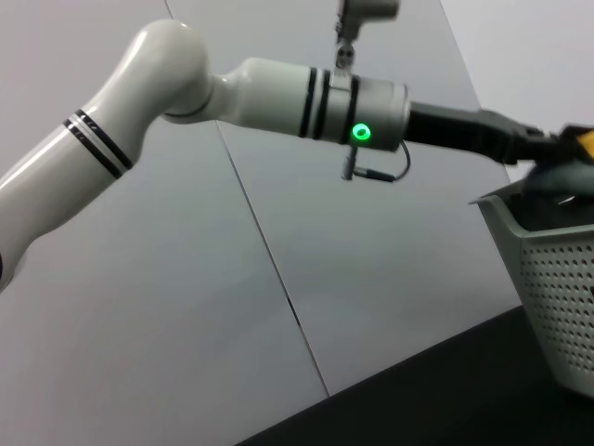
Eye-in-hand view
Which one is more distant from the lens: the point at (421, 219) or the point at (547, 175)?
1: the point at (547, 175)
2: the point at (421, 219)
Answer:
2
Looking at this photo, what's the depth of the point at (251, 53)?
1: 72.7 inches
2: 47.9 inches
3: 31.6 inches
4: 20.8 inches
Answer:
3
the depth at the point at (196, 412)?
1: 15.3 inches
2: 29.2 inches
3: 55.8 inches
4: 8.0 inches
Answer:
2
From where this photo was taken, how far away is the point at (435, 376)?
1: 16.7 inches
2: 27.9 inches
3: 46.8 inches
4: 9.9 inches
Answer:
2
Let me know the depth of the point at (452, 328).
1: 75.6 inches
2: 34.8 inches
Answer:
2
